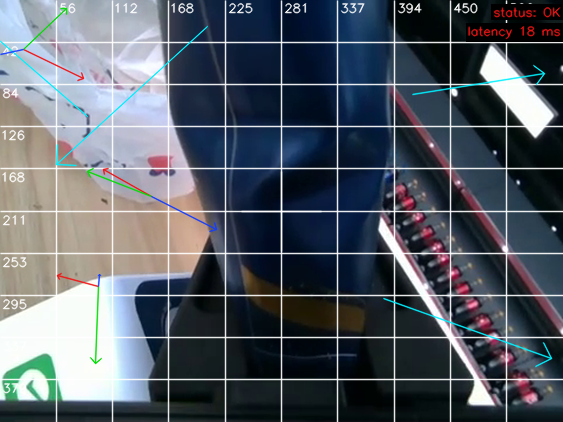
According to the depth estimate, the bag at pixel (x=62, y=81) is 16.8 cm from the camera.
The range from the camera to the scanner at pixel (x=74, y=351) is 11.6 cm.
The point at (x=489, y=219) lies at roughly 182.4 cm from the camera.
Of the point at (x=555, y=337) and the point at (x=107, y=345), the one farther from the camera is the point at (x=555, y=337).
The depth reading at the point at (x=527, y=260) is 183.9 cm.
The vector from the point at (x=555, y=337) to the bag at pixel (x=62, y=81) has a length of 204.7 cm.
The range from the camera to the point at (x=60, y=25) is 33.7 cm.
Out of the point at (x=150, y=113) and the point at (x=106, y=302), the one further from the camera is the point at (x=150, y=113).
